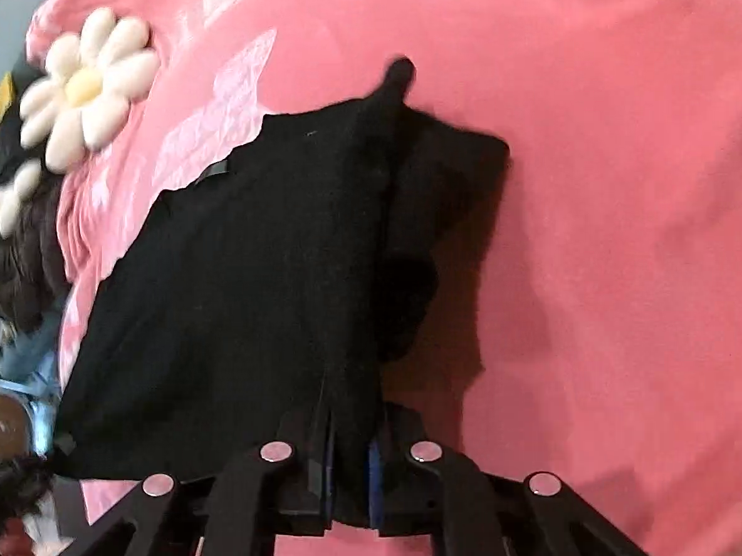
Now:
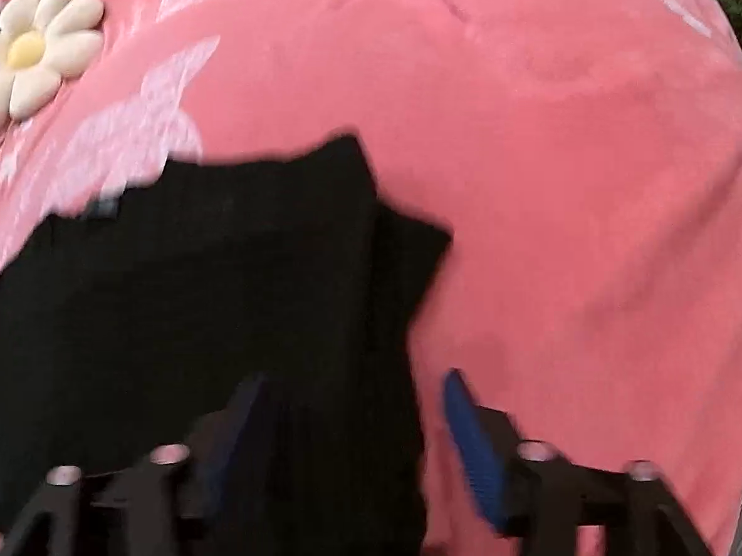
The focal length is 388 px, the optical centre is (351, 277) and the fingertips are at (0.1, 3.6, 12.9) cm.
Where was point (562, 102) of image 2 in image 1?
[611, 22]
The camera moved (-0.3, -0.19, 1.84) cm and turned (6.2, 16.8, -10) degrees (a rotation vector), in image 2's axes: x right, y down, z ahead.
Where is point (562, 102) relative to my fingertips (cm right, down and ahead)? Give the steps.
Same point in image 1: (611, 22)
Lens distortion: too large to triangulate
Depth ≈ 21.3 cm
Right of the camera ≈ 14.2 cm
Down from the camera ≈ -11.8 cm
From the fingertips = (right, down, depth) − fingertips = (14.2, -11.8, 21.3) − (0.1, 3.6, 12.9) = (14.1, -15.4, 8.4) cm
Between the fingers? no
